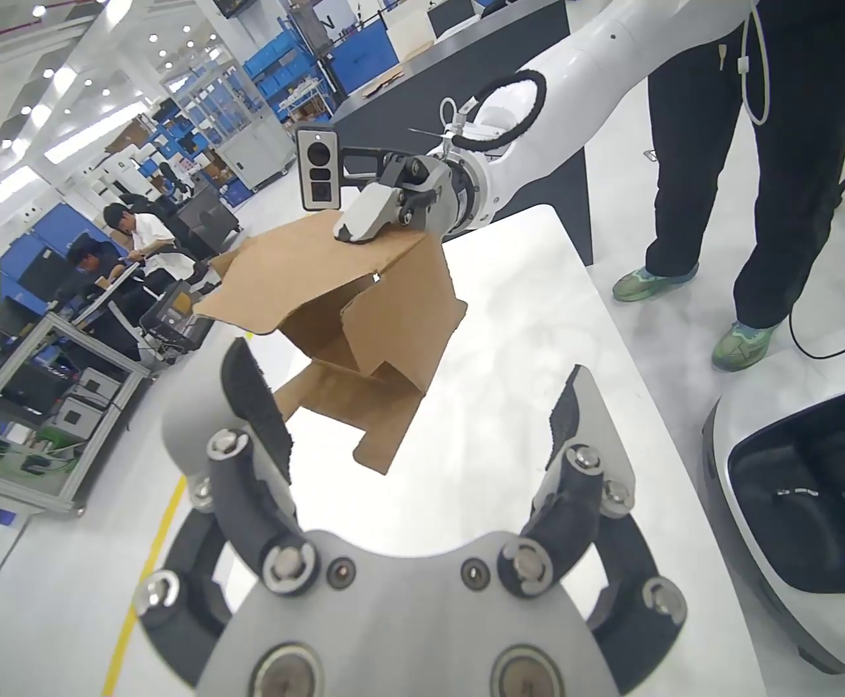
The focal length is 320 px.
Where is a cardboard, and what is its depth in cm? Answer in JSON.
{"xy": [373, 313], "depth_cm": 15.2}
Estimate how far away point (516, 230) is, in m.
0.591
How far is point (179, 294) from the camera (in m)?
2.580
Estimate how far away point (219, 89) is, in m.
3.976
